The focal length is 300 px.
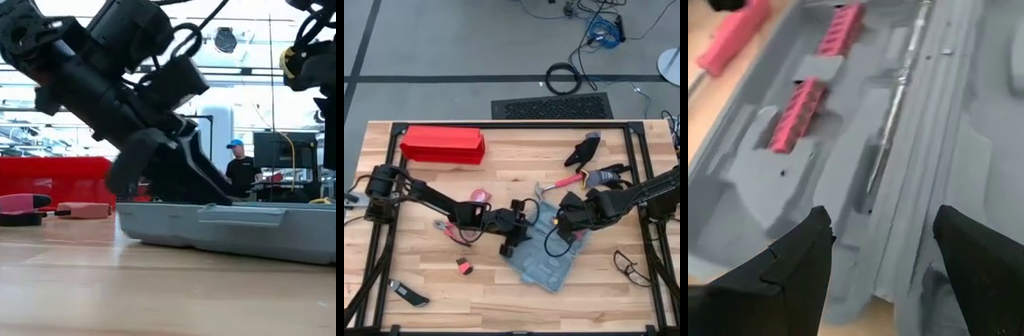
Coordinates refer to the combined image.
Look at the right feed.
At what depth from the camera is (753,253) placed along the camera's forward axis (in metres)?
0.155

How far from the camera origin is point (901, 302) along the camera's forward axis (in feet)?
0.351

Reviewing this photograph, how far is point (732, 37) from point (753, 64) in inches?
2.91

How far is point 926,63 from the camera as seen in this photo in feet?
0.517

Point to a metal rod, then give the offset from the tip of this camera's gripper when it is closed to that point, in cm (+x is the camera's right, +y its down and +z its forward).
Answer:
[900, 84], offset (1.2, -6.7, 6.1)

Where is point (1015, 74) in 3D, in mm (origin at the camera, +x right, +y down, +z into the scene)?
(79, -47, 148)

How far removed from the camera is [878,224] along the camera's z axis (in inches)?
4.75

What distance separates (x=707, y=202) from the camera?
17.6 cm

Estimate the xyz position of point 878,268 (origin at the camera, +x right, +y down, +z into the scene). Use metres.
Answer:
(0.009, 0.037, 0.112)

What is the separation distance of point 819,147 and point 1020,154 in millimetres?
100

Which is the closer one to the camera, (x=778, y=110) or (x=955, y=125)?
(x=955, y=125)

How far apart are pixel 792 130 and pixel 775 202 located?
45mm

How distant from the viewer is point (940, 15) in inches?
6.83

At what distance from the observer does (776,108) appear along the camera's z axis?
0.192 m

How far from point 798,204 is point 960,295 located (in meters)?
0.089

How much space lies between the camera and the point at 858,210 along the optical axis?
0.144m

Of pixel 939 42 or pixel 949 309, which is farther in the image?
pixel 939 42

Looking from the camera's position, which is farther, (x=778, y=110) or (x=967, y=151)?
(x=778, y=110)
